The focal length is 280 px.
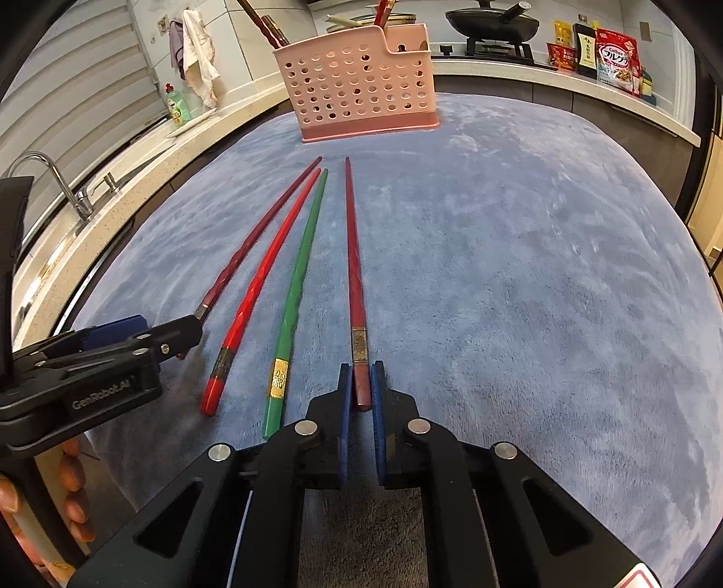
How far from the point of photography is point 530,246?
150 mm

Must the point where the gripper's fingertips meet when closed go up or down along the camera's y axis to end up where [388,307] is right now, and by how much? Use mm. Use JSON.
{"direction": "up", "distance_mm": 35}

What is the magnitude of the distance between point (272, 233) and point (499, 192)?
0.594ft

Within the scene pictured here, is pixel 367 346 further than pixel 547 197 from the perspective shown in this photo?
No

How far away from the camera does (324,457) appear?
0.213 feet

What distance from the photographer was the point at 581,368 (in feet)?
0.332

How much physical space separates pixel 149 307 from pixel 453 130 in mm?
371

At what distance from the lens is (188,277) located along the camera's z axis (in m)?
0.198

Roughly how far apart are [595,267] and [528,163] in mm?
139

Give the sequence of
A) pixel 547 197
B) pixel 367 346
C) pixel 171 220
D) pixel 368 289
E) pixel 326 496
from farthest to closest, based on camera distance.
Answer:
pixel 171 220 → pixel 547 197 → pixel 368 289 → pixel 367 346 → pixel 326 496

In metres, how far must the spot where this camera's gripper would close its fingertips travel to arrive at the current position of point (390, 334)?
0.025

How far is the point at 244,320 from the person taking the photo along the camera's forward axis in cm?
15.4

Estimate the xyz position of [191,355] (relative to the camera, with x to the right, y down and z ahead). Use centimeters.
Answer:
(-10.8, 3.2, 15.0)

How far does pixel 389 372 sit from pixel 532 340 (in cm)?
7.1

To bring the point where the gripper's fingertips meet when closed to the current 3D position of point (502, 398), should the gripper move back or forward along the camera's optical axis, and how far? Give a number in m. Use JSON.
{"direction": "back", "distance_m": 0.024}

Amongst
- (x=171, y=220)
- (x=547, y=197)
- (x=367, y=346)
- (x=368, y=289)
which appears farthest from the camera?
(x=171, y=220)

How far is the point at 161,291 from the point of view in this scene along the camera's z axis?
0.198 m

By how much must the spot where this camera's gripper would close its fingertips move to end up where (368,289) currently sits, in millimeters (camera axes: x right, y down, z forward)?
(2, -45, 26)

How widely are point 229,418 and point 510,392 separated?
0.134 metres

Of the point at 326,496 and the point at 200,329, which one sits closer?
the point at 326,496

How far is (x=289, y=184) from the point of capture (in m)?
0.252

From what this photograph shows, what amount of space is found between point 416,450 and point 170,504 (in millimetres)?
65

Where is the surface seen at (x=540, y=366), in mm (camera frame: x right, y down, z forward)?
(81, 29, 108)

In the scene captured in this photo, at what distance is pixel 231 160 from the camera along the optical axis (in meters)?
0.369

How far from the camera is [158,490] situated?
9.8 centimetres

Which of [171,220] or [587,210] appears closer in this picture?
[587,210]

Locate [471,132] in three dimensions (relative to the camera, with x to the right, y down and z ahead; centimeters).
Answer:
(12.9, -20.4, 26.9)
